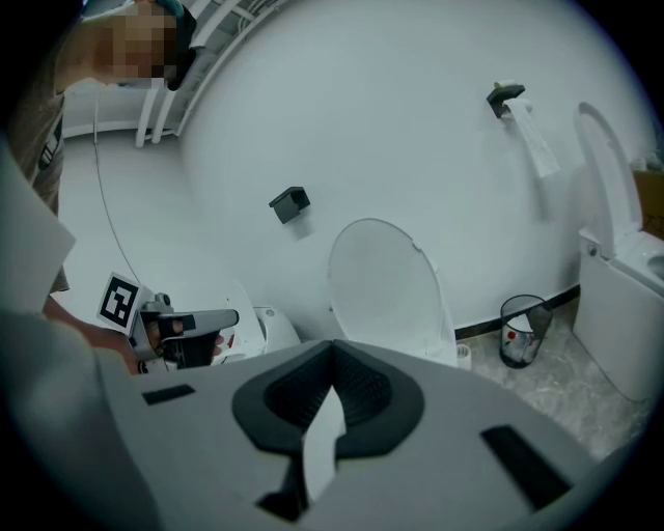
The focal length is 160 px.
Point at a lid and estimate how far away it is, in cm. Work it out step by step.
Pixel: (386, 294)
Endpoints: (328, 277), (440, 293)
Span in the image = √((440 - 328)² + (293 - 277)²) = 113 px
Real span ≈ 34.8 cm
Depth = focal length · real span / span in the image = 160 · 34.8 / 113 = 49.3 cm
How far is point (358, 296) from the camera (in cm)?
49.9
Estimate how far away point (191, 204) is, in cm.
119.7
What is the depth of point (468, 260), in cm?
56.0
